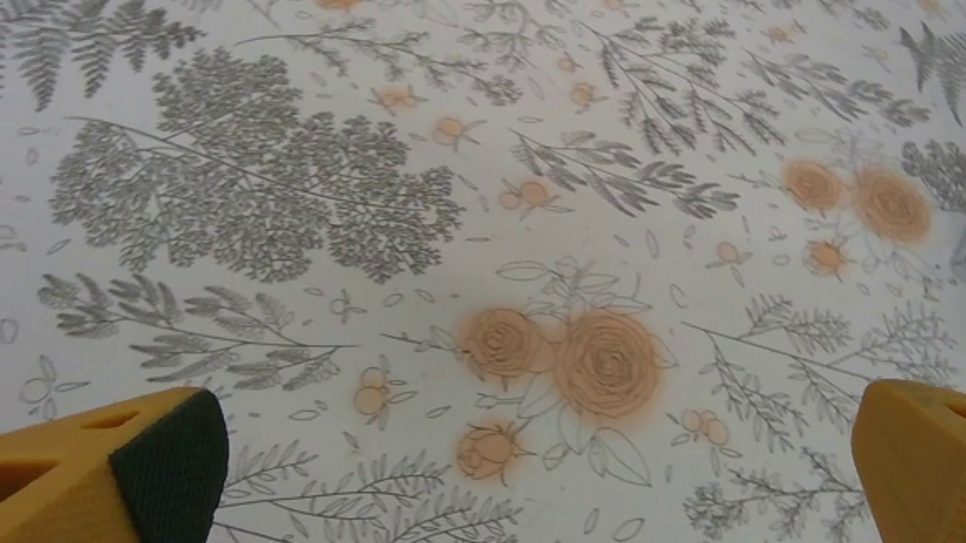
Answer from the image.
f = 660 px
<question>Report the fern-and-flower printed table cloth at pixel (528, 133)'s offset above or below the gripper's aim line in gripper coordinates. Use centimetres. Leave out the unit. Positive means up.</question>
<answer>-4.0</answer>
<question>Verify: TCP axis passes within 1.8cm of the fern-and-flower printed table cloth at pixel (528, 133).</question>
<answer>nope</answer>
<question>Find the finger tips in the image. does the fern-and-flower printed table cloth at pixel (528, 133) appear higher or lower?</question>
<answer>higher</answer>
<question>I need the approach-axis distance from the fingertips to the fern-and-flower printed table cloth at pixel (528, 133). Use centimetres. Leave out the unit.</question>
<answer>21.1</answer>
